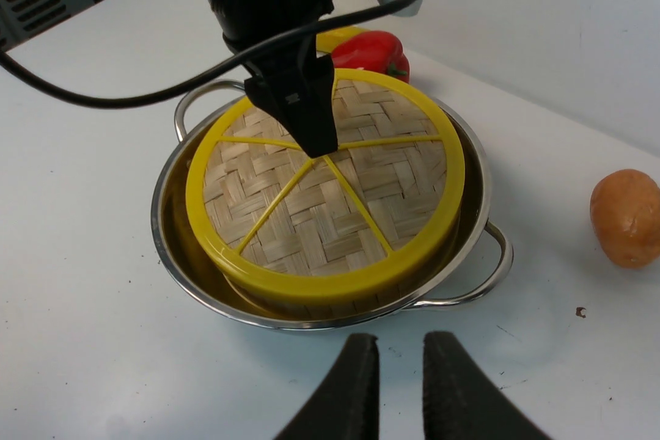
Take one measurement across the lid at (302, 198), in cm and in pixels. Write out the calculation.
Physical size ≈ 22.1 cm
Edge pixels: (193, 232), (460, 149)
Apparent size = √((460 − 193)² + (232 − 149)²) = 280 px
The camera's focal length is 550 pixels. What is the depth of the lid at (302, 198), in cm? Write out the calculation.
Depth = focal length × physical size ÷ apparent size = 550 × 22.1 ÷ 280 = 43.4 cm
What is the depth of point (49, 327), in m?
0.486
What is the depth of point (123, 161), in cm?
61.1
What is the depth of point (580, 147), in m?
0.583
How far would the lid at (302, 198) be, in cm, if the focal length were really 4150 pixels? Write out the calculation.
Depth = focal length × physical size ÷ apparent size = 4150 × 22.1 ÷ 280 = 327.6 cm
